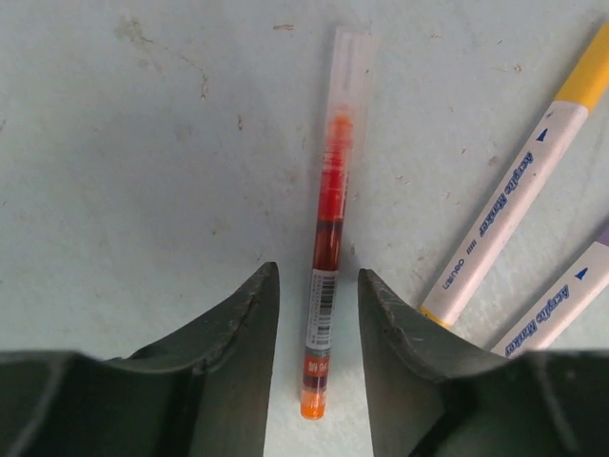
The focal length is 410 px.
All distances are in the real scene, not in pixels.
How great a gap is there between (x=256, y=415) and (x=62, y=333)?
0.352 feet

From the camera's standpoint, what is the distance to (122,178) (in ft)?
0.521

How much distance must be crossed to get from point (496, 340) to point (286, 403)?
0.280 ft

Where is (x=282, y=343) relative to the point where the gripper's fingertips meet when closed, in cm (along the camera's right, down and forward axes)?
(-1.3, 2.7, 1.1)

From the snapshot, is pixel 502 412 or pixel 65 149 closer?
pixel 502 412

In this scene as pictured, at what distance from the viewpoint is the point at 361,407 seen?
16.1 centimetres

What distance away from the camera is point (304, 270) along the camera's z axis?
0.514 ft

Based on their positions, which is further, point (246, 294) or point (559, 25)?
point (559, 25)

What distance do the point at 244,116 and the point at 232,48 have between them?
25 mm

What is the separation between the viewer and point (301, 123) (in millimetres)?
150

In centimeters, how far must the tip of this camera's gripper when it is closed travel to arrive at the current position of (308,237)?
1.6

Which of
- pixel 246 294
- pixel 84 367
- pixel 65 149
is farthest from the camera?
pixel 65 149

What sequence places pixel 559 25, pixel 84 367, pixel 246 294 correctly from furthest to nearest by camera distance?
pixel 559 25 > pixel 246 294 > pixel 84 367

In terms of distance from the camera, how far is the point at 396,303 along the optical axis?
108 millimetres

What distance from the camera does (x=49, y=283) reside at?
0.166 metres

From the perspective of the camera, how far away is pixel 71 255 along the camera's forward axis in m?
0.164

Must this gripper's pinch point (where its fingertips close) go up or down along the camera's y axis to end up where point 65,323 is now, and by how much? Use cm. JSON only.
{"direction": "down", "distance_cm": 2.0}

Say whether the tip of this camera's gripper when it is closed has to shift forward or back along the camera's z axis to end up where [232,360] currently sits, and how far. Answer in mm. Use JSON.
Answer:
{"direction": "back", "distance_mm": 72}

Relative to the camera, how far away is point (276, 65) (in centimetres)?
14.9

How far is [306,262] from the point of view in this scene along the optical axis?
0.512ft

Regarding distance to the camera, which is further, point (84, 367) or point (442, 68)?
point (442, 68)

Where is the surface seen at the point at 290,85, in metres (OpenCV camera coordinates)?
(-0.005, -0.052, 0.149)

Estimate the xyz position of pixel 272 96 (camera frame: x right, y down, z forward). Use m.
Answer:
(-0.012, -0.048, 0.150)

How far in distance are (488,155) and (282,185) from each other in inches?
3.00

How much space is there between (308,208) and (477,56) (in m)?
0.081

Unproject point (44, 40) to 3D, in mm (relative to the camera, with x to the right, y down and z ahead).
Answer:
(-97, -70, 156)

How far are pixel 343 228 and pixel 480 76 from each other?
0.073 metres
